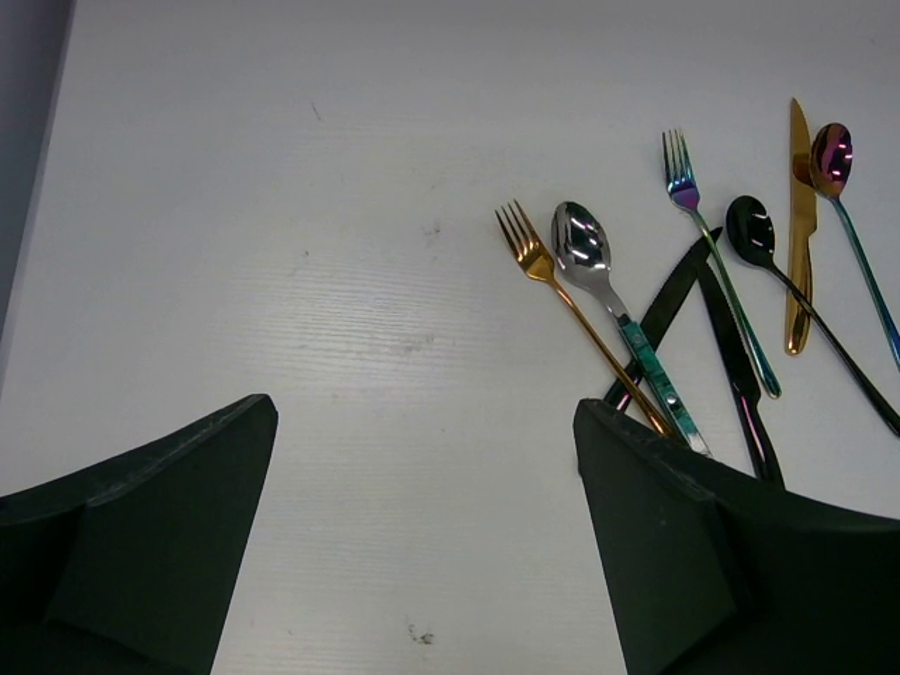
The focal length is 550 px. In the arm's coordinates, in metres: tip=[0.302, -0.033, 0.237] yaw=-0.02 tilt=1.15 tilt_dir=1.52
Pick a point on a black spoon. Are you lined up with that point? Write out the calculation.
Black spoon: at (748, 224)
Going straight down, the gripper lands at: (411, 459)
Error right in the picture ≈ 0.240 m
Error up in the picture ≈ 0.166 m
Picture right, in the arm's axes = (cos(yaw), sin(yaw)) = (cos(-0.02), sin(-0.02)) = (1.000, -0.020)
Picture up, in the arm's axes = (-sin(yaw), cos(yaw)) = (0.020, 1.000)
Move = error right * picture right + error up * picture up = 0.240 * (1.000, -0.020) + 0.166 * (0.020, 1.000) = (0.243, 0.161) m
Goal = tip + move = (0.302, -0.033) + (0.243, 0.161) = (0.545, 0.128) m
Distance to move = sqrt(0.243^2 + 0.161^2) = 0.291 m
Lined up (within 0.02 m)? 0.291 >= 0.02, so no
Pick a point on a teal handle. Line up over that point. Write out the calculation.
Teal handle: at (664, 390)
Going straight down, the gripper lands at: (411, 459)
Error right in the picture ≈ 0.169 m
Error up in the picture ≈ 0.045 m
Picture right, in the arm's axes = (cos(yaw), sin(yaw)) = (cos(-0.02), sin(-0.02)) = (1.000, -0.020)
Picture up, in the arm's axes = (-sin(yaw), cos(yaw)) = (0.020, 1.000)
Move = error right * picture right + error up * picture up = 0.169 * (1.000, -0.020) + 0.045 * (0.020, 1.000) = (0.170, 0.042) m
Goal = tip + move = (0.302, -0.033) + (0.170, 0.042) = (0.472, 0.009) m
Distance to move = sqrt(0.170^2 + 0.042^2) = 0.175 m
Lined up before the move (within 0.02 m)? 0.175 >= 0.02, so no
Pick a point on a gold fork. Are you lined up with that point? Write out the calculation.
Gold fork: at (536, 260)
Going straight down, the gripper lands at: (411, 459)
Error right in the picture ≈ 0.087 m
Error up in the picture ≈ 0.140 m
Picture right, in the arm's axes = (cos(yaw), sin(yaw)) = (cos(-0.02), sin(-0.02)) = (1.000, -0.020)
Picture up, in the arm's axes = (-sin(yaw), cos(yaw)) = (0.020, 1.000)
Move = error right * picture right + error up * picture up = 0.087 * (1.000, -0.020) + 0.140 * (0.020, 1.000) = (0.090, 0.138) m
Goal = tip + move = (0.302, -0.033) + (0.090, 0.138) = (0.392, 0.105) m
Distance to move = sqrt(0.090^2 + 0.138^2) = 0.165 m
Lined up (within 0.02 m)? 0.165 >= 0.02, so no
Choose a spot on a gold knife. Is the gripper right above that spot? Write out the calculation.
Gold knife: at (802, 186)
Going straight down, the gripper lands at: (411, 459)
Error right in the picture ≈ 0.300 m
Error up in the picture ≈ 0.209 m
Picture right, in the arm's axes = (cos(yaw), sin(yaw)) = (cos(-0.02), sin(-0.02)) = (1.000, -0.020)
Picture up, in the arm's axes = (-sin(yaw), cos(yaw)) = (0.020, 1.000)
Move = error right * picture right + error up * picture up = 0.300 * (1.000, -0.020) + 0.209 * (0.020, 1.000) = (0.304, 0.203) m
Goal = tip + move = (0.302, -0.033) + (0.304, 0.203) = (0.606, 0.170) m
Distance to move = sqrt(0.304^2 + 0.203^2) = 0.366 m
Lined up (within 0.02 m)? 0.366 >= 0.02, so no
